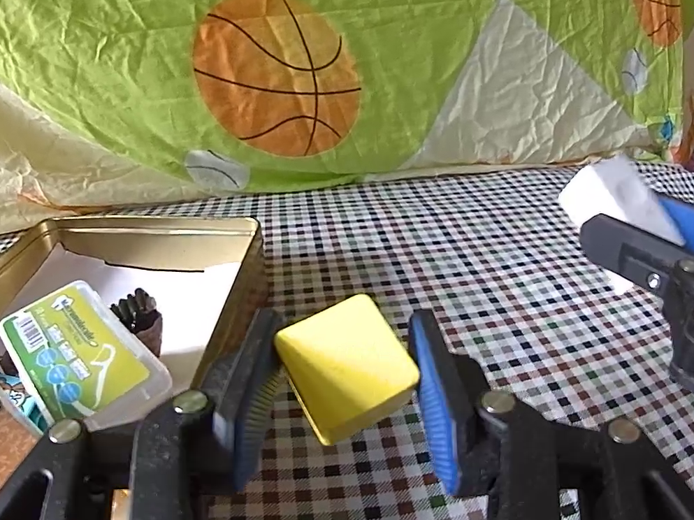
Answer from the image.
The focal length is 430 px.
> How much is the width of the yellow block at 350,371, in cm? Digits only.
2.9
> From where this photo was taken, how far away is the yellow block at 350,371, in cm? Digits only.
9.8
